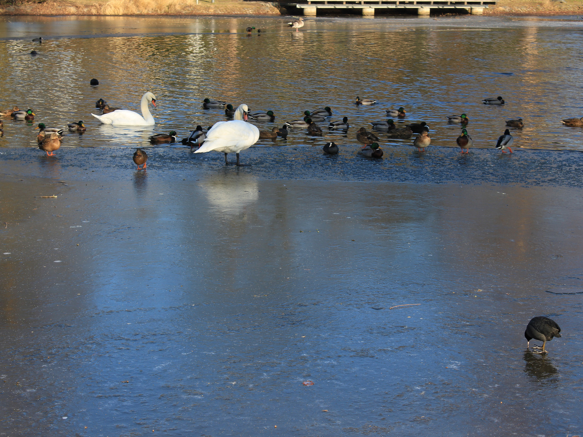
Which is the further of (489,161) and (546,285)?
(489,161)

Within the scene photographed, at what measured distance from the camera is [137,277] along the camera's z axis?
642 cm

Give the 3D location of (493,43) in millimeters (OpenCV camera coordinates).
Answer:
(11835, -10297, 37869)

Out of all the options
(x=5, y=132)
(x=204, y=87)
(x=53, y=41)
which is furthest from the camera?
(x=53, y=41)

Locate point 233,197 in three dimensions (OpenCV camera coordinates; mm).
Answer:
(-831, -300, 9244)

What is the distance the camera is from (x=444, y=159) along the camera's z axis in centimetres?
1205

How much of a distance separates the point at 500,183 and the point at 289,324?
5.98 metres

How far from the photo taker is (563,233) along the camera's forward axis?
779cm

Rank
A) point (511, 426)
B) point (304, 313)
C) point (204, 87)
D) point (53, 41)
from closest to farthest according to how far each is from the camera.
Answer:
1. point (511, 426)
2. point (304, 313)
3. point (204, 87)
4. point (53, 41)

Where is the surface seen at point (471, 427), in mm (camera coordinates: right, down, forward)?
(1159, 1350, 4157)

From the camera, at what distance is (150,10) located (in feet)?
190

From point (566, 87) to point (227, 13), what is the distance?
1562 inches

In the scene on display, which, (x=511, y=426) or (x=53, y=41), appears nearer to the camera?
(x=511, y=426)

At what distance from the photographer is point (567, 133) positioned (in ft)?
51.2

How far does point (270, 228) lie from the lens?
7.89 meters

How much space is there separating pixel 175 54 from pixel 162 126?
57.3 feet

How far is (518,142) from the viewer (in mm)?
14436

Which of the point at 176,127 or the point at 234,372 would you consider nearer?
the point at 234,372

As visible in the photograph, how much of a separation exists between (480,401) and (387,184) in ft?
19.8

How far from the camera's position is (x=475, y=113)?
61.2 ft

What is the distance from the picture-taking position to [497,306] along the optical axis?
19.2 ft

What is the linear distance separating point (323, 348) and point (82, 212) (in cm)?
458

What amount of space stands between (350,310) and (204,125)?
11.3 metres
